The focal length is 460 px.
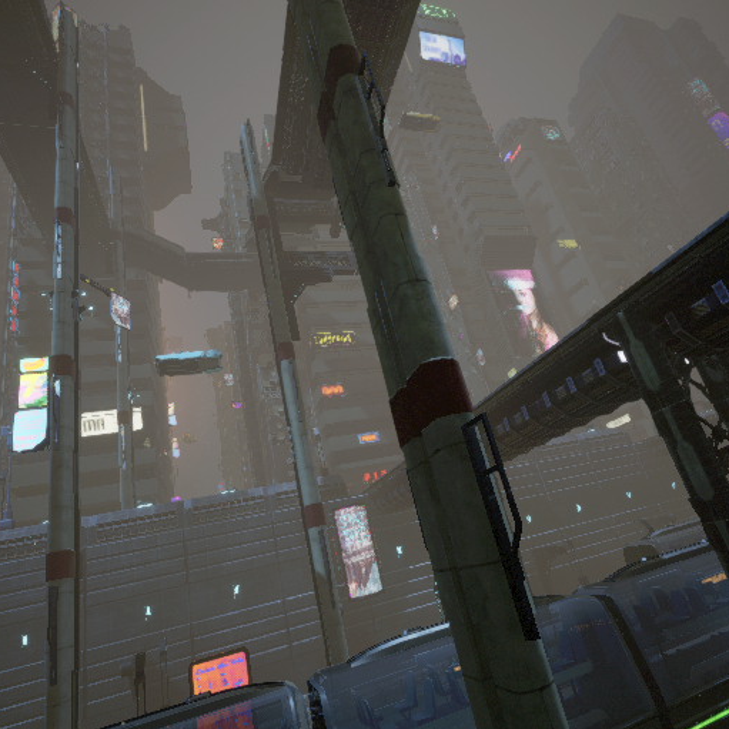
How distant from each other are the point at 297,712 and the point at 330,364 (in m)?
32.6

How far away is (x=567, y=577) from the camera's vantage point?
122ft

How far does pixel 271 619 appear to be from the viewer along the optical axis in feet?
99.1

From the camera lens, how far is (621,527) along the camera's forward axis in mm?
40620

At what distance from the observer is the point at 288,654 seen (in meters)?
29.6

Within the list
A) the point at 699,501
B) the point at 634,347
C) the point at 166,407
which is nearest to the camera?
the point at 699,501

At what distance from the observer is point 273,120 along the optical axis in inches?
2595

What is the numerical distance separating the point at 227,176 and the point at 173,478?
50283 mm

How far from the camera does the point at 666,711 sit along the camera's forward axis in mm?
10799

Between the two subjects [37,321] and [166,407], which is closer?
[37,321]

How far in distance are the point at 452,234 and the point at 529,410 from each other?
2348 inches

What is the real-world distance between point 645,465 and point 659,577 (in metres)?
34.5

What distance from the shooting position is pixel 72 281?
2429 centimetres

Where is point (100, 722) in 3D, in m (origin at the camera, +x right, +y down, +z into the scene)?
(-15.38, 20.92, 25.82)

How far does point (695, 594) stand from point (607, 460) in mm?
33376

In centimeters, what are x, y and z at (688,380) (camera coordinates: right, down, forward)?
(877, 45, 1219)

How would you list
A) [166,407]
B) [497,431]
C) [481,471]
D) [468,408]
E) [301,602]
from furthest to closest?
[166,407]
[301,602]
[497,431]
[468,408]
[481,471]

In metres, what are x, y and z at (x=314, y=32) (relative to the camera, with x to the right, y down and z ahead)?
(-1.39, -9.30, 13.38)

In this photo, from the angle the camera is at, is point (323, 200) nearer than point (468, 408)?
No

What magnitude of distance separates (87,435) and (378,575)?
2989 cm

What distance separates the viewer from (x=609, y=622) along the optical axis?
1175 centimetres

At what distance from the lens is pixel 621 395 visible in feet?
48.2

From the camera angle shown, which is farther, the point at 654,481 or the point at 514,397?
the point at 654,481
